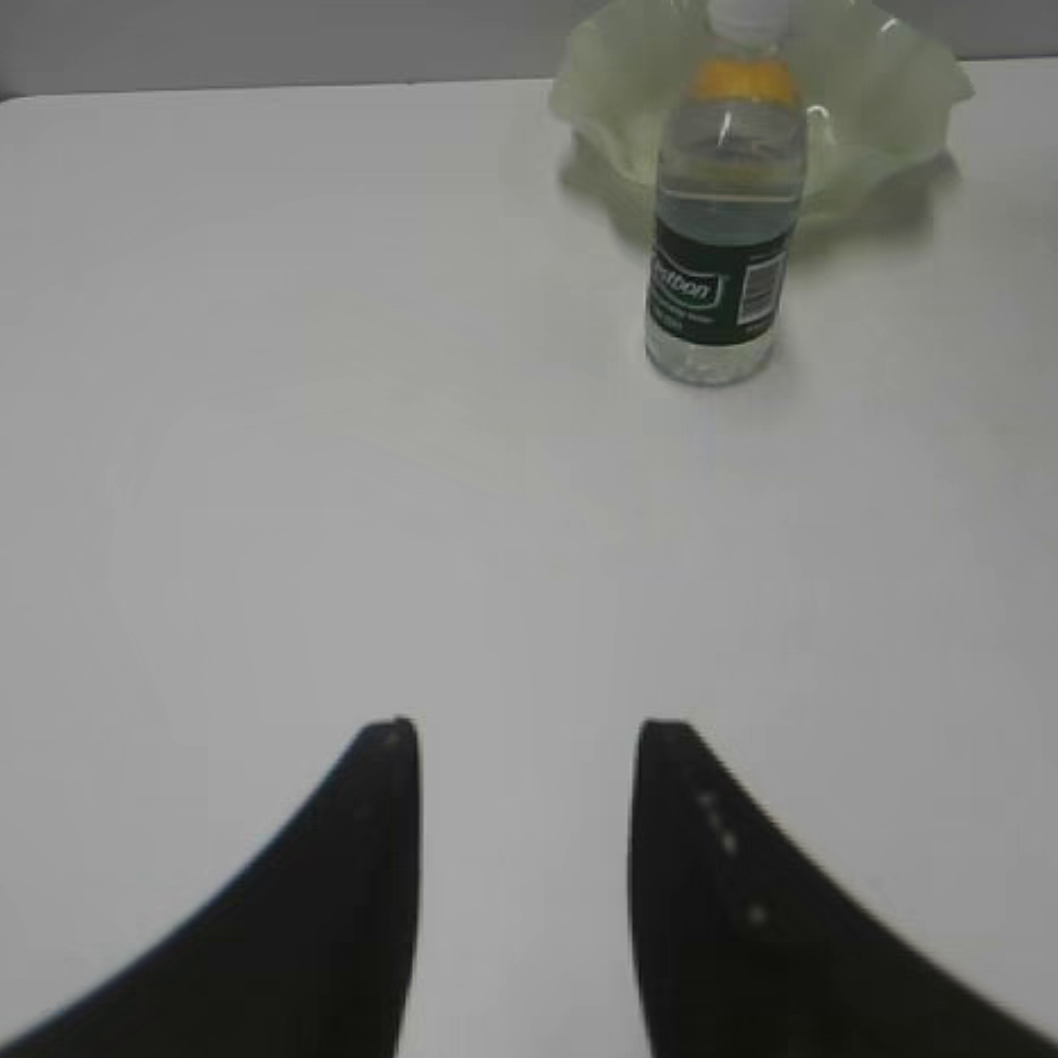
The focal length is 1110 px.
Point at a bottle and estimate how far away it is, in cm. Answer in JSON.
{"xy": [732, 152], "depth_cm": 42.2}
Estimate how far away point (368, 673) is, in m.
0.403
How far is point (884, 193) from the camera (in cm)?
60.1
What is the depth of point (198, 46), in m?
0.667
